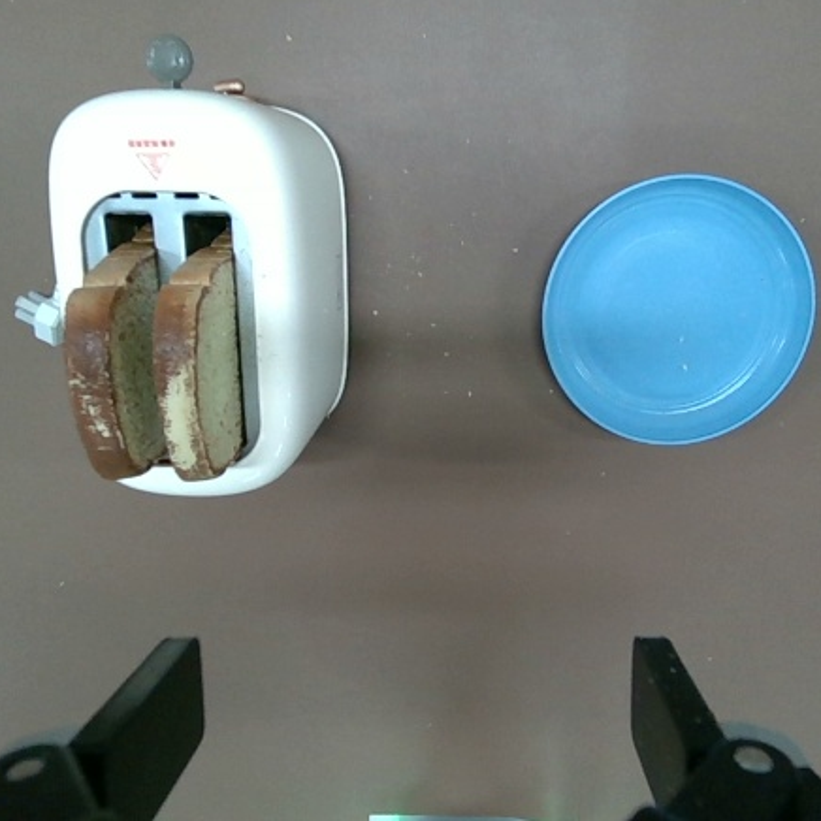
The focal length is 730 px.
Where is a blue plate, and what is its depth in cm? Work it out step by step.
Position in the image: (678, 302)
Endpoints: (543, 309), (814, 309)
Size in pixels = 814 − 543 = 271 px
True size ≈ 20.0 cm
Distance = focal length × true size / size in pixels = 730 × 20.0 / 271 = 53.9 cm
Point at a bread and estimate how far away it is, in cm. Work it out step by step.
Position in the image: (110, 311)
Endpoints: (109, 254), (116, 476)
Size in pixels = √((116 − 109)² + (476 − 254)²) = 222 px
True size ≈ 11.0 cm
Distance = focal length × true size / size in pixels = 730 × 11.0 / 222 = 36.2 cm
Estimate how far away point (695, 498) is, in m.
0.59
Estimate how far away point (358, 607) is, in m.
0.62
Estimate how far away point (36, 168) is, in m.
0.53
